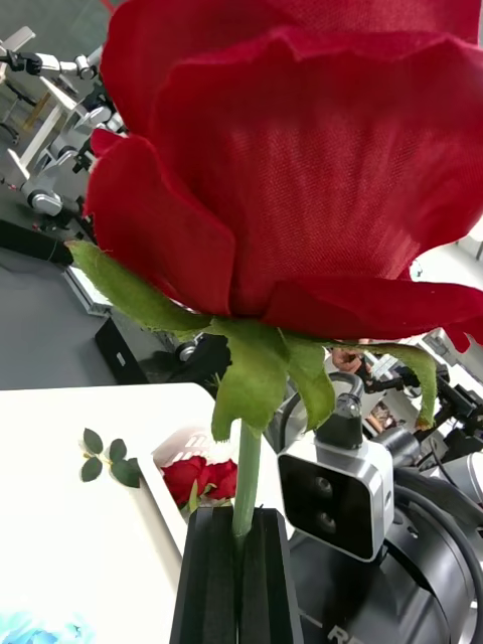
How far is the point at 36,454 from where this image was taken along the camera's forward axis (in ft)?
1.77

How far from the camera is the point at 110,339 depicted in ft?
7.59

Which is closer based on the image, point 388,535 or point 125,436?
point 388,535

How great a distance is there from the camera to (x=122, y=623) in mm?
447

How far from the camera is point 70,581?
442mm

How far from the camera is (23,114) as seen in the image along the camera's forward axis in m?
4.03

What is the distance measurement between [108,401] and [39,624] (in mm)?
440

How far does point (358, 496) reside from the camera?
0.14m

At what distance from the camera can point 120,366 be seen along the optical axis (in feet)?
7.33

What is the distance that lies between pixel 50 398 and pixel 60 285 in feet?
7.18

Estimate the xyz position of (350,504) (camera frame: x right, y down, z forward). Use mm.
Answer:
(42, 69, 148)

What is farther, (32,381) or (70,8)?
(70,8)

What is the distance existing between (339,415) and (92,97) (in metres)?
2.85

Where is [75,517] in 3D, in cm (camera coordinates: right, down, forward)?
(-21.2, 25.4, 50.8)

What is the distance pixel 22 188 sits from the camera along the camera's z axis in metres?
2.64

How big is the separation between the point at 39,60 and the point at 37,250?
1.13 m
